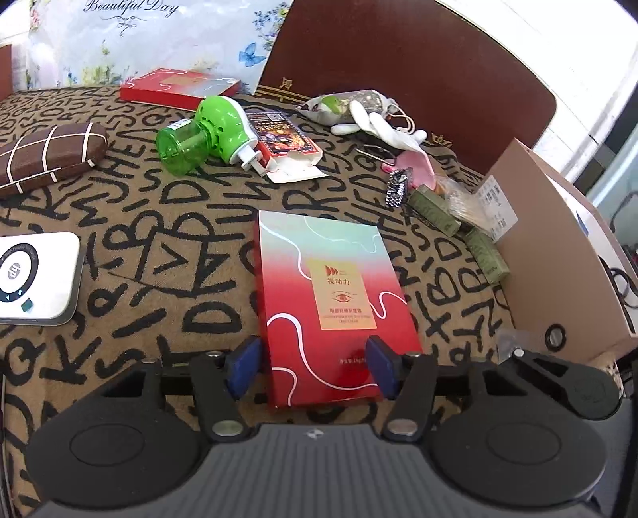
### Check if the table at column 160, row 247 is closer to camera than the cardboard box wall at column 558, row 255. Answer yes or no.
yes

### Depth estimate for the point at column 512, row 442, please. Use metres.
0.046m

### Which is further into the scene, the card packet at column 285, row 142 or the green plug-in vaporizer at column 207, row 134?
the card packet

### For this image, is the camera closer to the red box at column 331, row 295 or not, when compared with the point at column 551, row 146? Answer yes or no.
yes

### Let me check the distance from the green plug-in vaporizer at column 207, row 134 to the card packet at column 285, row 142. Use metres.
0.083m

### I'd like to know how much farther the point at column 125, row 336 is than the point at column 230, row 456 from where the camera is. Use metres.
0.085m

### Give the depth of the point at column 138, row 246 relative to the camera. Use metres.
0.173m

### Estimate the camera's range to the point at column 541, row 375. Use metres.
0.131m

